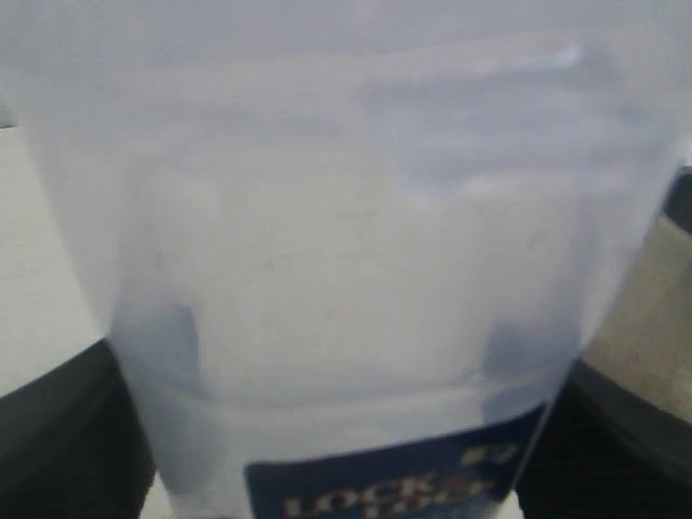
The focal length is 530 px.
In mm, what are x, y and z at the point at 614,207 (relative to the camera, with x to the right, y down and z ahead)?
(143, -15, 284)

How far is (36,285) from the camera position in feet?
0.804

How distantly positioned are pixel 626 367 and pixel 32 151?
332 mm

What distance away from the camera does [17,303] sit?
236mm

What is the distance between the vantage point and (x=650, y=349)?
0.200m

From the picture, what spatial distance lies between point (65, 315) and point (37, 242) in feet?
0.198

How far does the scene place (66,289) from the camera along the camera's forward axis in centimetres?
24.3

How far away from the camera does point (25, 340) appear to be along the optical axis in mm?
219

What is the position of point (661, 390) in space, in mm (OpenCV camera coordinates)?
(117, 58, 199)

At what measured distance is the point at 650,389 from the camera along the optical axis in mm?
202

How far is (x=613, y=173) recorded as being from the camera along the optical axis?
290 millimetres

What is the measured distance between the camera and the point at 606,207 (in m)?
0.283
